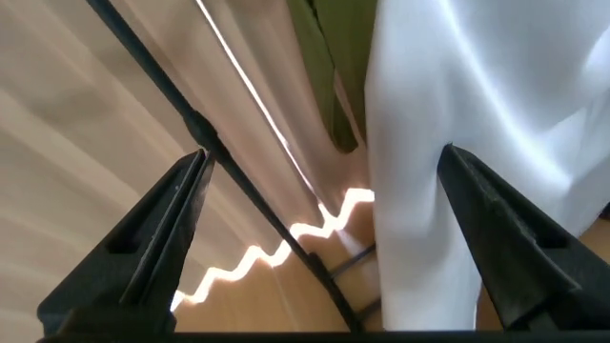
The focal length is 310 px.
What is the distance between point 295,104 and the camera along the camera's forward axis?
73.6cm

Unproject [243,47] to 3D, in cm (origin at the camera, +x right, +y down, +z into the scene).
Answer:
(-11.1, -23.4, 59.0)

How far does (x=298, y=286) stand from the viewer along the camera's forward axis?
1052 millimetres

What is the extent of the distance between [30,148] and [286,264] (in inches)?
31.43

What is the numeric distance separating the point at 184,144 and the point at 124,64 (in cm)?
20.1

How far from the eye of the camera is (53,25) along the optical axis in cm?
48.2

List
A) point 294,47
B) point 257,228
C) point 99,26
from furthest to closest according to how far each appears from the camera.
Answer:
1. point 257,228
2. point 294,47
3. point 99,26

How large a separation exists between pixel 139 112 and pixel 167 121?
0.06 meters

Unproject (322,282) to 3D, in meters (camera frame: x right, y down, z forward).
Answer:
(0.068, 0.368, 1.018)

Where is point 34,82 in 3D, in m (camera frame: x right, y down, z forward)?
(-0.454, -0.149, 0.525)

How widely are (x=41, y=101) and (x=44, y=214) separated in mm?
294

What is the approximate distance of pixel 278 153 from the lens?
79.9cm

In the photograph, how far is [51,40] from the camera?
0.49 metres

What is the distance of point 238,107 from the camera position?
67.6cm

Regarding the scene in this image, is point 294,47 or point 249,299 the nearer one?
point 294,47

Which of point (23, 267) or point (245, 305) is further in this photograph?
point (245, 305)

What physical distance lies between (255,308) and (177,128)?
701 mm

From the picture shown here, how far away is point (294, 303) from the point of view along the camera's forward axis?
1.03 meters

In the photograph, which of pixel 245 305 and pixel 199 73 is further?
pixel 245 305

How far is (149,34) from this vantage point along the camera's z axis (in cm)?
54.5

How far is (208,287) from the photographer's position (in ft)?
3.79

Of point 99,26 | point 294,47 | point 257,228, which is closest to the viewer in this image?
point 99,26

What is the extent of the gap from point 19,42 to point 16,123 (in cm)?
15.2
